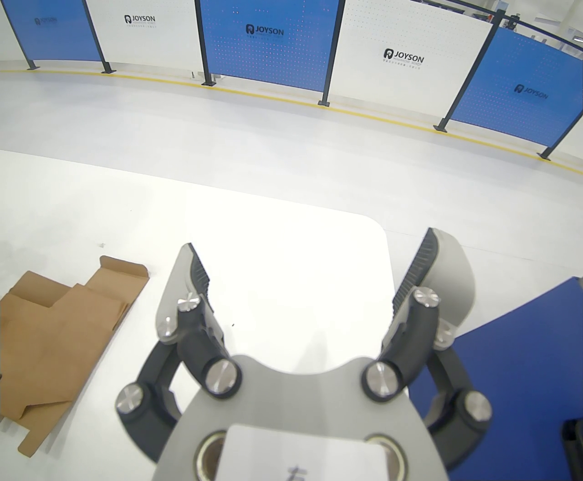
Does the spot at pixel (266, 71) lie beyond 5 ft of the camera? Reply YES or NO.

YES.

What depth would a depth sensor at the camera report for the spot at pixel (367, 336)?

Approx. 1.0 ft.

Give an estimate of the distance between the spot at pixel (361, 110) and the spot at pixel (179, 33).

Approx. 7.9 ft.

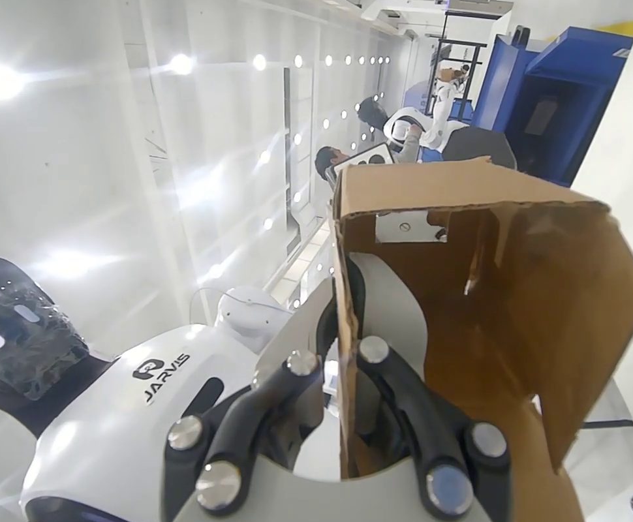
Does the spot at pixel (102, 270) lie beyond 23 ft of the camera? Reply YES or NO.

NO.

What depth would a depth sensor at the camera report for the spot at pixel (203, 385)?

Approx. 1.2 ft.

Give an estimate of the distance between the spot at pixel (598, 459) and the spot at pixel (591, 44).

Approx. 4.6 ft.

